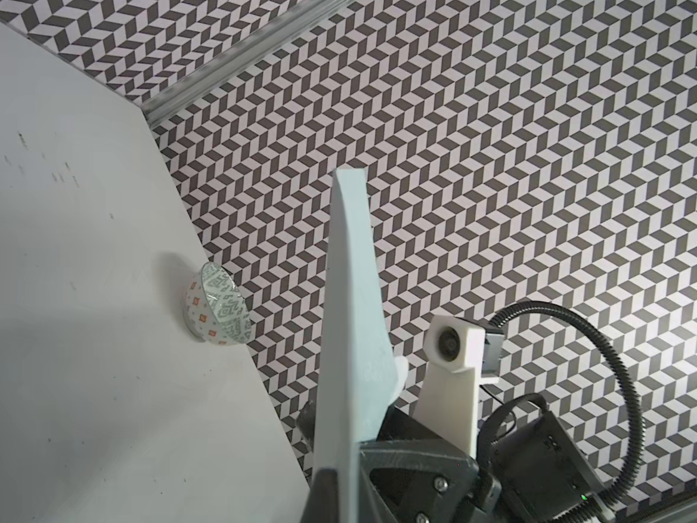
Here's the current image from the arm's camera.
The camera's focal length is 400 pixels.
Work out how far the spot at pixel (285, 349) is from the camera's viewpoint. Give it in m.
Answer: 0.743 m.
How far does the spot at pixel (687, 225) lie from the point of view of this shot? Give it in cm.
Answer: 70.9 cm.
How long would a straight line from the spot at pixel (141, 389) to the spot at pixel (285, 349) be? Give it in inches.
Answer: 13.9 in.
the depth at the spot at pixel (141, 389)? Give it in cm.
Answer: 40.5 cm.
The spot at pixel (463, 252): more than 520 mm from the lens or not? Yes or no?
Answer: Yes.
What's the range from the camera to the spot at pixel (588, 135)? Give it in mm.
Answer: 717 mm.
